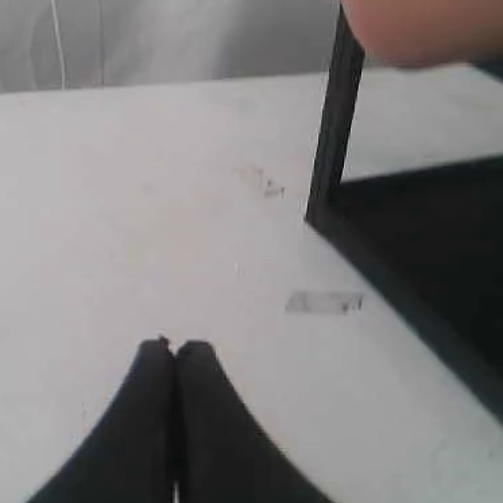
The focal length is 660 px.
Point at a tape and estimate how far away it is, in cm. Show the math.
Position in the image: (327, 302)
Opposite edges: (287, 302), (363, 302)
Apparent span = 363 - 287 = 76 px
True span ~ 4.7 cm
Distance from the camera = focal length * true span / apparent span = 660 * 4.7 / 76 = 40.8 cm
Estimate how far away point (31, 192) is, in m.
0.533
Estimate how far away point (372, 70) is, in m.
0.858
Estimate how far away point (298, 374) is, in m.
0.359
